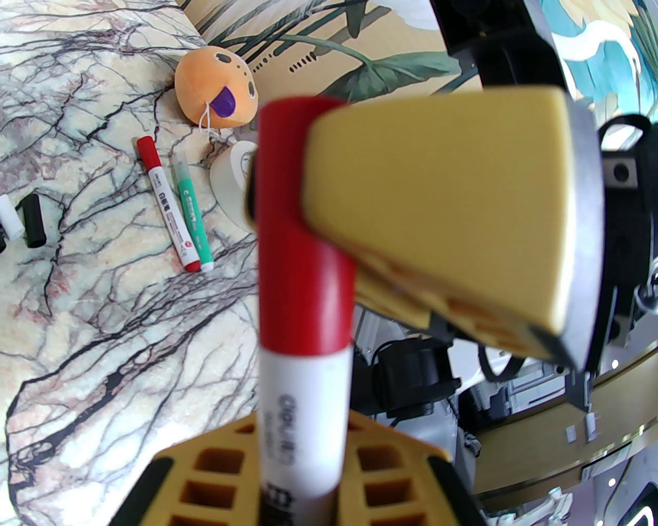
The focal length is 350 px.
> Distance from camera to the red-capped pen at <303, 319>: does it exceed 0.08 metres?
No.
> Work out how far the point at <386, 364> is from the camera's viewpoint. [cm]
Approx. 33.9 centimetres.
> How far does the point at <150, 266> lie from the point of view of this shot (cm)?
Approx. 27.4 centimetres.
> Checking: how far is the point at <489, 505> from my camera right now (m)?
Approx. 1.934 metres.
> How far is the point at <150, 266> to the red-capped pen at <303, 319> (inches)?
Approx. 10.2 inches.
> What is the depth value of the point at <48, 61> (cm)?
Approx. 23.0 centimetres.
